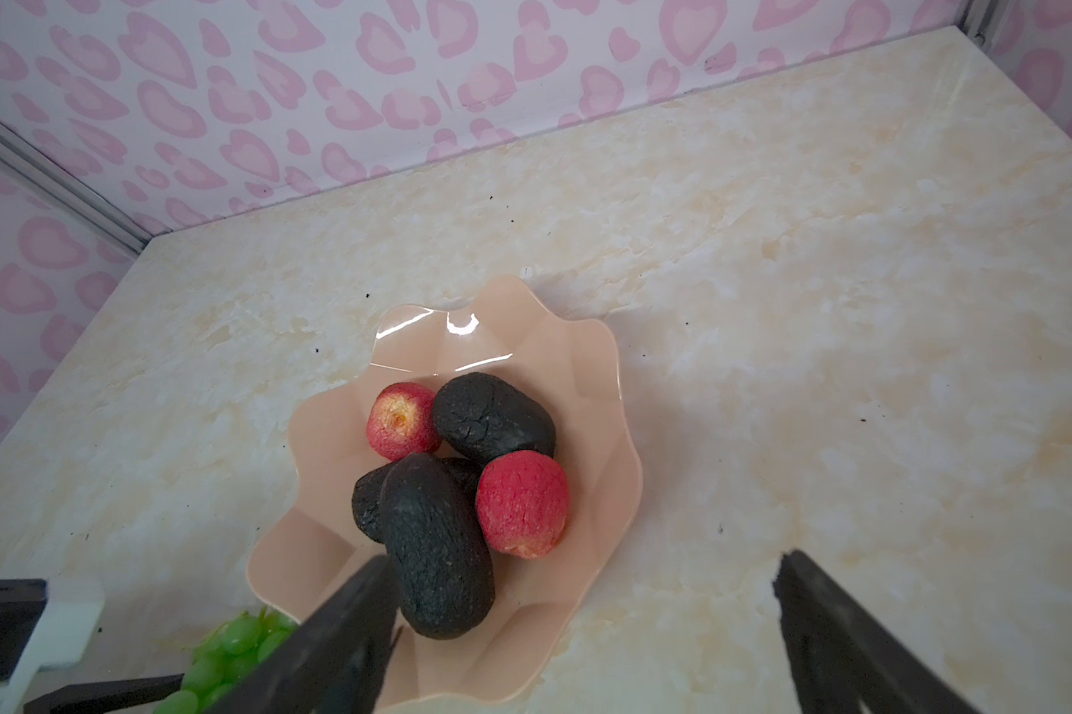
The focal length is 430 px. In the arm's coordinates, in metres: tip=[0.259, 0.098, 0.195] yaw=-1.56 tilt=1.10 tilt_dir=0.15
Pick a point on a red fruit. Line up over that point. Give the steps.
Red fruit: at (525, 489)
Going straight down, the gripper lands at: (671, 624)
Gap right in the image ~ -0.065 m
Gap up in the image ~ 0.057 m
Image right, in the arm's axes = (cos(yaw), sin(yaw)) = (cos(-1.56), sin(-1.56)) = (0.011, -1.000)
Image up, in the arm's axes = (-sin(yaw), cos(yaw)) = (1.000, 0.011)
Move = gap right * image right + gap up * image up = -0.065 * (0.011, -1.000) + 0.057 * (1.000, 0.011) = (0.056, 0.066) m
Goal = tip + move = (0.259, 0.098) + (0.056, 0.066) = (0.315, 0.164) m
Distance to move = sqrt(0.056**2 + 0.066**2) = 0.087 m
Already lined up (within 0.02 m)? 0.087 >= 0.02, so no
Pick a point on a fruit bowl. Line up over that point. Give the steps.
Fruit bowl: at (555, 357)
Going straight down, the gripper lands at: (671, 624)
Gap right in the image ~ -0.060 m
Gap up in the image ~ 0.155 m
Image right, in the arm's axes = (cos(yaw), sin(yaw)) = (cos(-1.56), sin(-1.56)) = (0.011, -1.000)
Image up, in the arm's axes = (-sin(yaw), cos(yaw)) = (1.000, 0.011)
Move = gap right * image right + gap up * image up = -0.060 * (0.011, -1.000) + 0.155 * (1.000, 0.011) = (0.154, 0.062) m
Goal = tip + move = (0.259, 0.098) + (0.154, 0.062) = (0.413, 0.160) m
Distance to move = sqrt(0.154**2 + 0.062**2) = 0.166 m
Already lined up (within 0.02 m)? 0.166 >= 0.02, so no
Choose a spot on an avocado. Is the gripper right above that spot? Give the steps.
Avocado: at (491, 423)
Going straight down, the gripper lands at: (671, 624)
Gap right in the image ~ -0.098 m
Gap up in the image ~ 0.104 m
Image right, in the arm's axes = (cos(yaw), sin(yaw)) = (cos(-1.56), sin(-1.56)) = (0.011, -1.000)
Image up, in the arm's axes = (-sin(yaw), cos(yaw)) = (1.000, 0.011)
Move = gap right * image right + gap up * image up = -0.098 * (0.011, -1.000) + 0.104 * (1.000, 0.011) = (0.103, 0.099) m
Goal = tip + move = (0.259, 0.098) + (0.103, 0.099) = (0.362, 0.197) m
Distance to move = sqrt(0.103**2 + 0.099**2) = 0.143 m
Lined up (within 0.02 m)? 0.143 >= 0.02, so no
